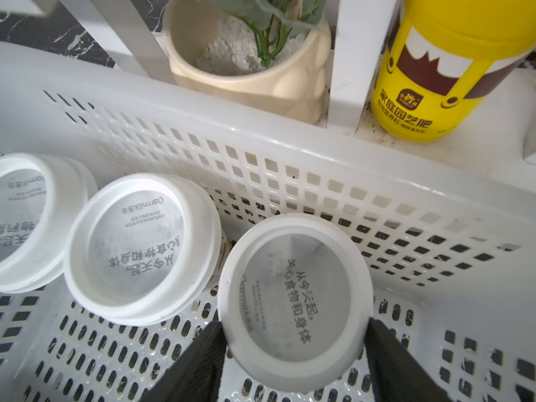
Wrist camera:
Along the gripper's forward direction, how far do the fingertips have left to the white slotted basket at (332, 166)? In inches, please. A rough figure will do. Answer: about 1 inch
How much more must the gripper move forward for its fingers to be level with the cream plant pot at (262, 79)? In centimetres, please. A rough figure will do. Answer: about 7 centimetres
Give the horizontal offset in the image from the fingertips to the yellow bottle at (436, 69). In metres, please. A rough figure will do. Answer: right 0.07 metres
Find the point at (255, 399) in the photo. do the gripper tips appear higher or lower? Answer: higher
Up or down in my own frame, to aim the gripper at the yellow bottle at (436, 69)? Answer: up
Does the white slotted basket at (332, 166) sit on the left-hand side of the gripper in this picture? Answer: nope
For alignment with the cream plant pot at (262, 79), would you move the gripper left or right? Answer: left
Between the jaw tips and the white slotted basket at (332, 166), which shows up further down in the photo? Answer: the jaw tips
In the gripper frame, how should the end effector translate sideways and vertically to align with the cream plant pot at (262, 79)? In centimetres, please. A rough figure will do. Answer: left 2 centimetres, then up 9 centimetres
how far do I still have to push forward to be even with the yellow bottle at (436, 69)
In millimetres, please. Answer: about 76 millimetres
